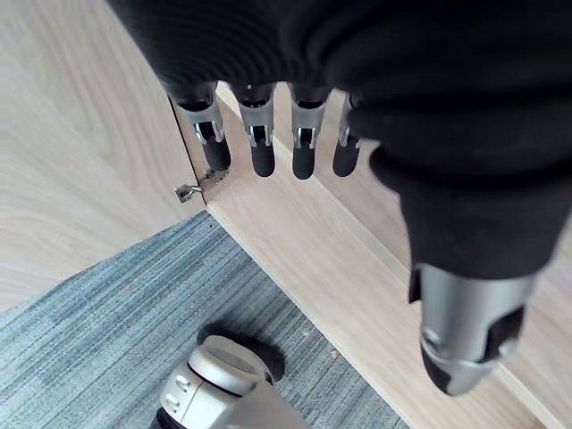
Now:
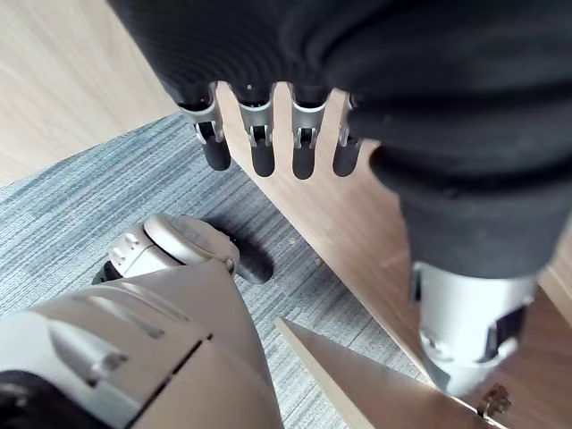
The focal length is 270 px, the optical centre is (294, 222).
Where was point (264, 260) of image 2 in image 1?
[275, 355]
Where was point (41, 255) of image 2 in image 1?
[57, 362]
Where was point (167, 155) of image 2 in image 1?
[183, 253]
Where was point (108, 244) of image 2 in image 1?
[122, 348]
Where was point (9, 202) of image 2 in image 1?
[32, 309]
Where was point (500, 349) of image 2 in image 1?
on the gripper
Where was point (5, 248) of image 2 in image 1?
[24, 357]
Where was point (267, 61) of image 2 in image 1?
on the gripper
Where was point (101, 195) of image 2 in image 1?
[119, 297]
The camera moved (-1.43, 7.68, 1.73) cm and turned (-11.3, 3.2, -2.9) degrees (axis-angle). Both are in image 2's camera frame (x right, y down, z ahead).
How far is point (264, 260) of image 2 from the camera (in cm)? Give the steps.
In image 1: (275, 355)
Lens distortion: small
Corrected for the turn = (275, 355) rotated by (11.3, -3.2, 2.9) degrees = (257, 293)
Disparity in y = 293 - 260 = 33 px
Pixels from centre = 293 - 222 = 71 px
Depth = (focal length * move down - pixels from centre * move ahead) / disparity = (270 * 7.68 - 71 * 1.73) / 33 = (2073.6 - 122.83) / 33 = 1950.77 / 33 = 59.1 cm
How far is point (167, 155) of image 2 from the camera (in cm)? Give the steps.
In image 1: (183, 253)
Lens distortion: small
Corrected for the turn = (183, 253) rotated by (11.3, -3.2, 2.9) degrees = (165, 193)
Disparity in y = 193 - 155 = 38 px
Pixels from centre = 193 - 222 = -29 px
Depth = (focal length * move down - pixels from centre * move ahead) / disparity = (270 * 7.68 - (-29) * 1.73) / 38 = (2073.6 - (-50.17)) / 38 = 2123.77 / 38 = 55.9 cm
